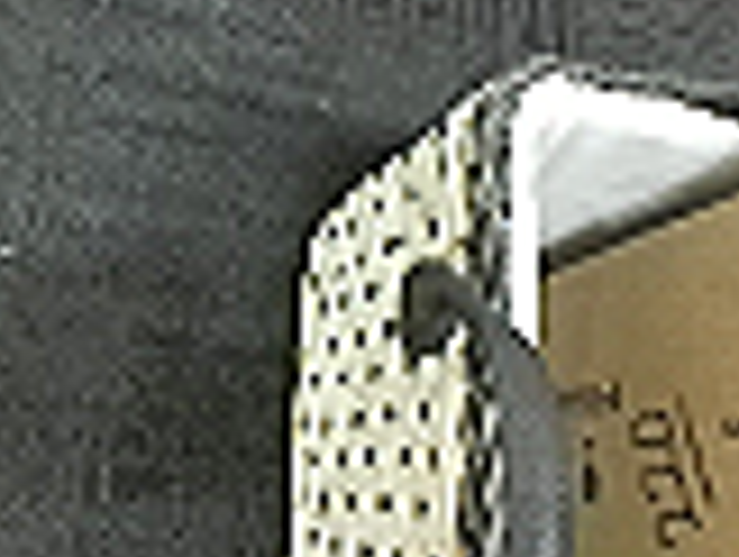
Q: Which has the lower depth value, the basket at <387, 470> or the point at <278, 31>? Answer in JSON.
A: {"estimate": "basket at <387, 470>"}
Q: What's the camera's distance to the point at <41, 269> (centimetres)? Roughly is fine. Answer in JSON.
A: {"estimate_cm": 35}
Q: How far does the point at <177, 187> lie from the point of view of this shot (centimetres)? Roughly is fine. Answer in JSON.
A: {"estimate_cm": 38}
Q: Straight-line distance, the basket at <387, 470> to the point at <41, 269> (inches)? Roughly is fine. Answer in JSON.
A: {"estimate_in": 7}
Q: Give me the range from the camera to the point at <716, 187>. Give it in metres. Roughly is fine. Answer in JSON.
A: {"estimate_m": 0.30}
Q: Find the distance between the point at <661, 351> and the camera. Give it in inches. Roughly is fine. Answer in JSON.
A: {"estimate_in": 11}
